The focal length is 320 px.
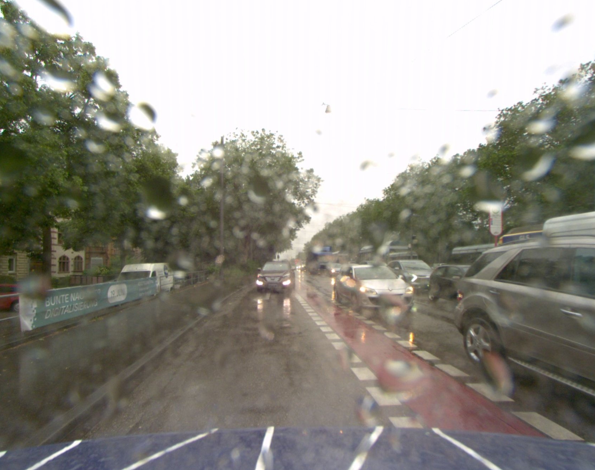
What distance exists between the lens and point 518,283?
415cm

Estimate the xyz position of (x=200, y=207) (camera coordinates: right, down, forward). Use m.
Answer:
(-12.11, -3.27, 38.91)

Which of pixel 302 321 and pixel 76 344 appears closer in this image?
pixel 76 344

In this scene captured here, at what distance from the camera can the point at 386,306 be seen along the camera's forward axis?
9259 millimetres

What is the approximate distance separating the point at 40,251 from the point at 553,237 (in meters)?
27.1

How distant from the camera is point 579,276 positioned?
11.4ft

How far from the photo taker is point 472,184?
134ft

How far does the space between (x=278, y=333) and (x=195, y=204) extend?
109ft

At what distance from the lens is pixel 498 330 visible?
414cm

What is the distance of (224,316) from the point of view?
32.4 ft

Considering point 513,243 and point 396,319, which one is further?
point 513,243

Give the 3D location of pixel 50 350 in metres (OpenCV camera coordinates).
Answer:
(-4.68, 2.17, 5.50)

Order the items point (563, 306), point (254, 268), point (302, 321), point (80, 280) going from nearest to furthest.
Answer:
point (563, 306) → point (302, 321) → point (80, 280) → point (254, 268)

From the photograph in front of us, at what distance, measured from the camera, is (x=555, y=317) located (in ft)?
11.3

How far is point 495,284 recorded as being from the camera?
4564 mm

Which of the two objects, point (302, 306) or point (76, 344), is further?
point (302, 306)

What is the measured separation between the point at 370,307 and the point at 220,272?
685 inches

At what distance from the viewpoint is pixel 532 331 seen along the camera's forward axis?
3676 millimetres

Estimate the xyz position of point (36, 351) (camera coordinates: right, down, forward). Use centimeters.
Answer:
(-481, 213, 535)

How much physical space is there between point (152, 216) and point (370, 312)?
24007mm

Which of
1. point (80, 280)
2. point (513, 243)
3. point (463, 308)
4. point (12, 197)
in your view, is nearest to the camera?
point (463, 308)

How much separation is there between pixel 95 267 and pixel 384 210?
51.4 metres

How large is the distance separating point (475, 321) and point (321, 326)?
13.8 ft
